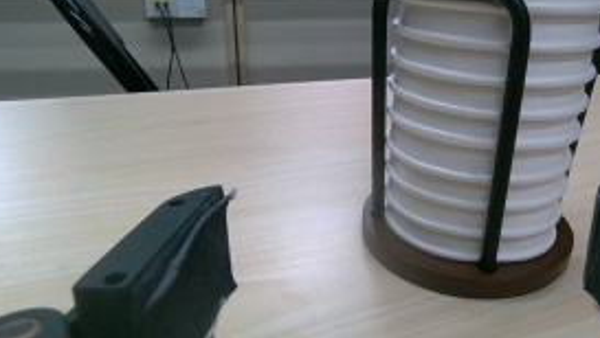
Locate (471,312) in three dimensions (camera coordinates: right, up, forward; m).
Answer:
(0.072, -0.060, 0.190)

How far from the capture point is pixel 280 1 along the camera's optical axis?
1579mm

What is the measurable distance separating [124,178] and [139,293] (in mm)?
264

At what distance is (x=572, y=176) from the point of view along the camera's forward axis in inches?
12.12

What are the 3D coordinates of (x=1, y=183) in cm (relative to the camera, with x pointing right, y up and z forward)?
(-17.8, -0.9, 31.0)

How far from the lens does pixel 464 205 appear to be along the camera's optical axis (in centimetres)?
19.2

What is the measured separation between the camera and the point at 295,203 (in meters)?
0.28

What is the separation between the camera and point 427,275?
7.95 inches

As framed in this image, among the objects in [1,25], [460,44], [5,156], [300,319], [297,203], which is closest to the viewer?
[460,44]

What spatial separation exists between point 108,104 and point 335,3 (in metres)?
1.31

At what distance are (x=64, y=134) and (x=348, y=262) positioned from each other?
10.47 inches

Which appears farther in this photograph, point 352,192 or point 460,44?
point 352,192

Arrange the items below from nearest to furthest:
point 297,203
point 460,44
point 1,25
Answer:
point 460,44
point 297,203
point 1,25

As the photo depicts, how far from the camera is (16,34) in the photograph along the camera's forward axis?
142.9cm

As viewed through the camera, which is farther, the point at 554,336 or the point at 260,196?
the point at 260,196

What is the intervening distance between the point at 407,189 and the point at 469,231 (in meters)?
0.03

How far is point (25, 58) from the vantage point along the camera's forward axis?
1457 mm

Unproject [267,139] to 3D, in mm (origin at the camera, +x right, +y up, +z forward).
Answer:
(-24, 23, 375)

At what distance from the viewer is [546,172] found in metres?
0.18

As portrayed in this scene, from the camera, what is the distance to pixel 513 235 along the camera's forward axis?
0.20 m

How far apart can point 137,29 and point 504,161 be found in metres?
1.48

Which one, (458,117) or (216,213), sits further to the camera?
(458,117)

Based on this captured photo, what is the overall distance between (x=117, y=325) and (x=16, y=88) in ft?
5.38
